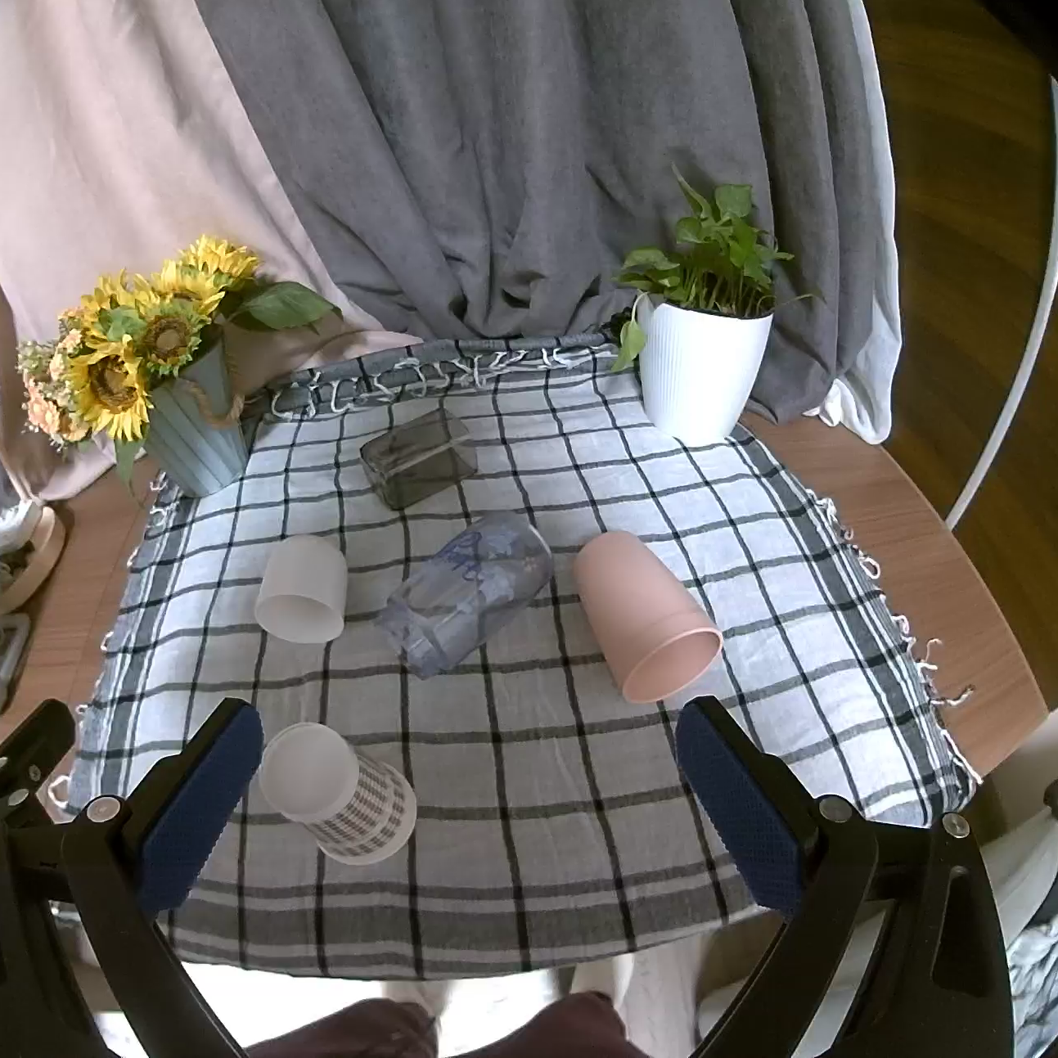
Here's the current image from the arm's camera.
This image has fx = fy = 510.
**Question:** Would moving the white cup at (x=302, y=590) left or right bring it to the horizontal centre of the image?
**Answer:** Right.

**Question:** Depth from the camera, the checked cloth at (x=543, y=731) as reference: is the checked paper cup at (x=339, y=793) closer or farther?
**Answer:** Closer.

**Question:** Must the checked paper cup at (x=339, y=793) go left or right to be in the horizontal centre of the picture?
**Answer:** Right.

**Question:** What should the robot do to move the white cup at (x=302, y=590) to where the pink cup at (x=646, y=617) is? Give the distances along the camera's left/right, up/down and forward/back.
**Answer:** Right by 223 millimeters, down by 13 millimeters, back by 51 millimeters.

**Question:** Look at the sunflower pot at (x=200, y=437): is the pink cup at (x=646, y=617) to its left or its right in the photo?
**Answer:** Right.

